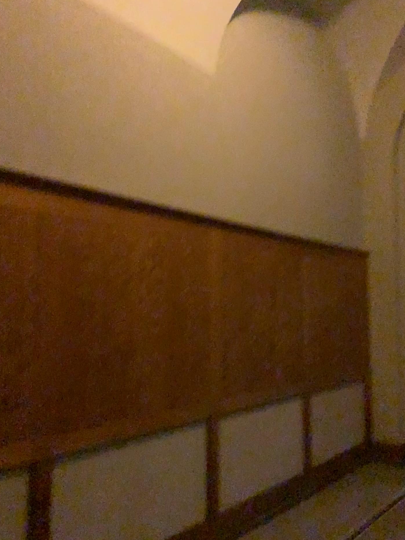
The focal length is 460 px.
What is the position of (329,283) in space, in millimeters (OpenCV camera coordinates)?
(1216, 124, 4426)

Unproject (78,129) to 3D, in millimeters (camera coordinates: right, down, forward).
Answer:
(-668, -758, 2485)

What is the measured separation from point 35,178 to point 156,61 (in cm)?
122

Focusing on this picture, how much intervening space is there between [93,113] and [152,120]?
443 mm

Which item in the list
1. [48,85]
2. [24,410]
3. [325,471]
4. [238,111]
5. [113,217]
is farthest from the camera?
[325,471]

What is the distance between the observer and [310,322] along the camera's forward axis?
4122 mm

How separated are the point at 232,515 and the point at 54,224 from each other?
7.64ft

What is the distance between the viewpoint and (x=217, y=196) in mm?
3317

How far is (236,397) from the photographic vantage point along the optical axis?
336 cm

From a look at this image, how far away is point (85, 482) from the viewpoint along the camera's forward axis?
7.95 feet

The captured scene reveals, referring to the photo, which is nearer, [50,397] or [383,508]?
[50,397]

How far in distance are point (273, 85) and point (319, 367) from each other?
8.26ft

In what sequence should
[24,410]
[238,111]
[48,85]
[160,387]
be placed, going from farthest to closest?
[238,111] > [160,387] > [48,85] > [24,410]

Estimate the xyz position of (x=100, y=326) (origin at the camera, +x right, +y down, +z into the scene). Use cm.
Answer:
(-55, 30, 251)

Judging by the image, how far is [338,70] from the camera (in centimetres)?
491

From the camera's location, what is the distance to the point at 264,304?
11.9 ft

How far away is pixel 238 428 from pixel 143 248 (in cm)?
155

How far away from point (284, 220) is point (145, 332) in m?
1.76

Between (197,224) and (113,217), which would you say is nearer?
(113,217)

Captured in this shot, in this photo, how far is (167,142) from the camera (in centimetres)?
298

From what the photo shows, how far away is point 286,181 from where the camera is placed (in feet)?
13.1

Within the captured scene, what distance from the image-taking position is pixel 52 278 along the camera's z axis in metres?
2.31

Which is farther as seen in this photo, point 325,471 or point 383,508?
point 325,471
